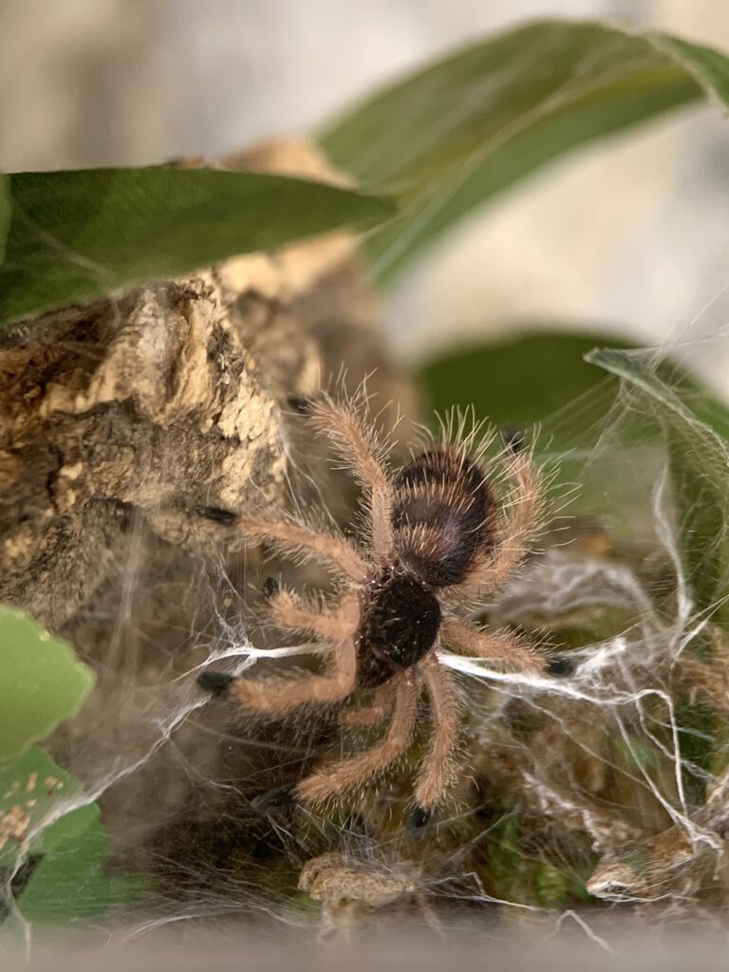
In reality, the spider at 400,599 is 2 centimetres wide.
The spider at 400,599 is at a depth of 8 centimetres.
